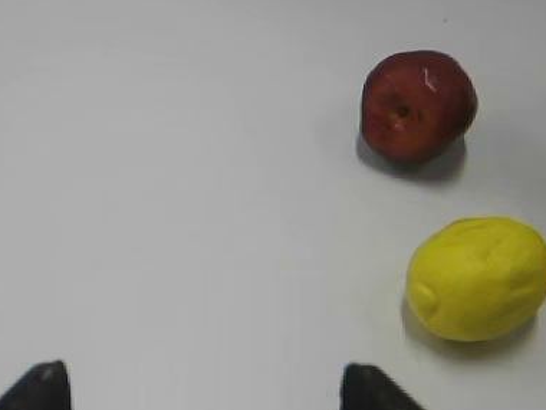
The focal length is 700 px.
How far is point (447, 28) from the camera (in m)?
0.547
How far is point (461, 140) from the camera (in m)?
0.468
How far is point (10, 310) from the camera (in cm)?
38.6
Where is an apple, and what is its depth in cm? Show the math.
Position in the image: (418, 108)
Edge pixels: (418, 51), (418, 163)
Size in the image = 163 - 51 = 112 px
Physical size ≈ 6.6 cm
Distance from the camera = focal length * physical size / size in the image = 700 * 6.6 / 112 = 41.2 cm
